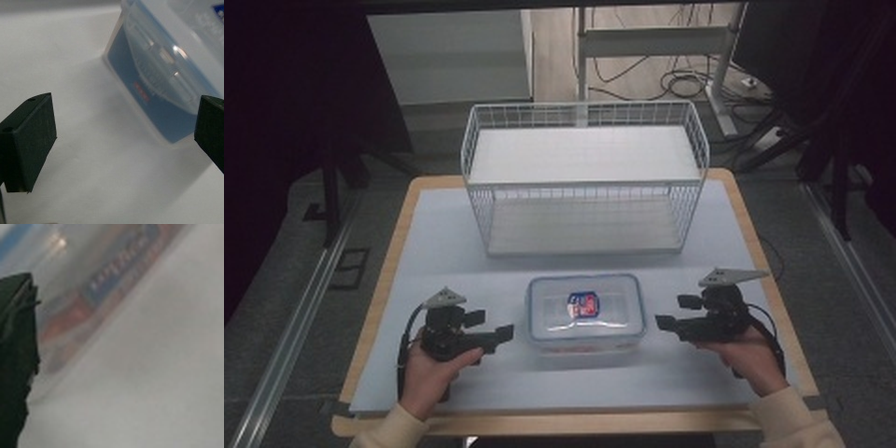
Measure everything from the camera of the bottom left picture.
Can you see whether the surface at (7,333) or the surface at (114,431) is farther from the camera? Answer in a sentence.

Measured from the camera, the farther of the surface at (7,333) and the surface at (114,431) is the surface at (114,431).

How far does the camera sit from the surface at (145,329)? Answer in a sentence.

The camera sees the surface at (145,329) at a depth of 17.6 cm.

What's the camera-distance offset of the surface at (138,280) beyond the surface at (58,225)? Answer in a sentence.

The range offset of the surface at (138,280) beyond the surface at (58,225) is 6.1 cm.

